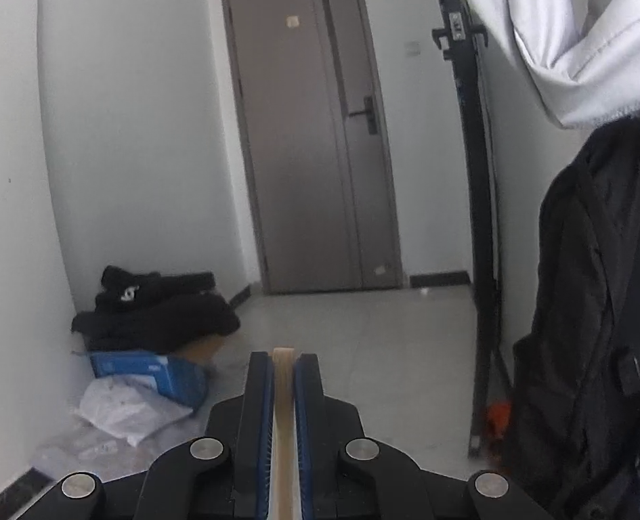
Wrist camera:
In the comparison between the surface at x=1, y=365 and the surface at x=269, y=60, the closer to the camera is the surface at x=1, y=365.
In the comparison between the surface at x=449, y=136 and the surface at x=57, y=110, the closer to the camera is the surface at x=57, y=110.
In the comparison between the surface at x=61, y=176 and the surface at x=587, y=424, the closer to the camera is the surface at x=587, y=424.
The distance separating the surface at x=57, y=110 and the surface at x=449, y=136 is roughly 1.852 metres.
The range from the camera to the surface at x=131, y=316 is 1.057 metres.
